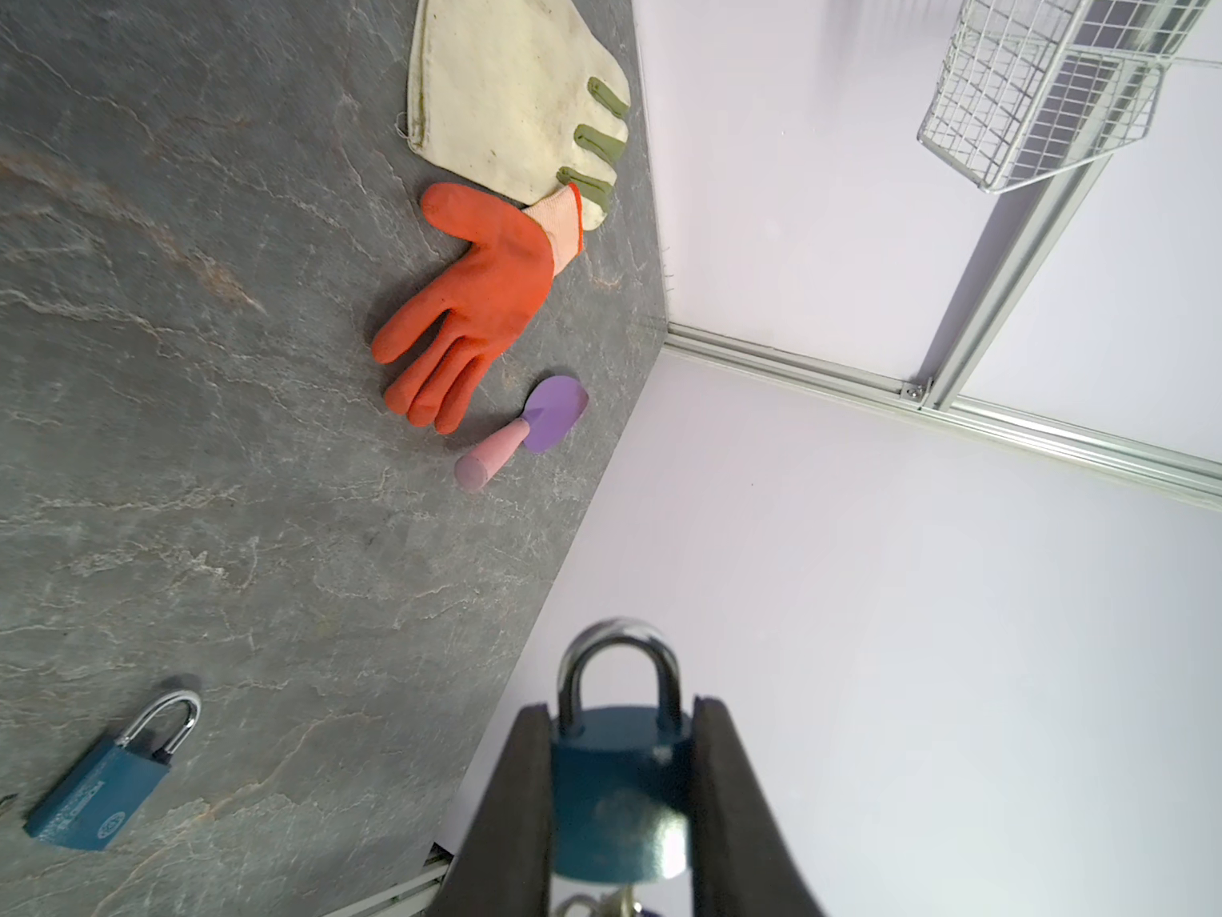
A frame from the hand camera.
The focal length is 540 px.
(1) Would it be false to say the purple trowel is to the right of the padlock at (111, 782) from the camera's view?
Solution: No
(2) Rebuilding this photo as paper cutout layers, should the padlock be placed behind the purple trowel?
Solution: No
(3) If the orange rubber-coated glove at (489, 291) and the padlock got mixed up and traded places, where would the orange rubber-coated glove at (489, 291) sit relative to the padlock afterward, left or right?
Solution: Left
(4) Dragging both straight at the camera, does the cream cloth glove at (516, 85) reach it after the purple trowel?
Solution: No
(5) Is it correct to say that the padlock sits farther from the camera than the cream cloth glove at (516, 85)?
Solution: No
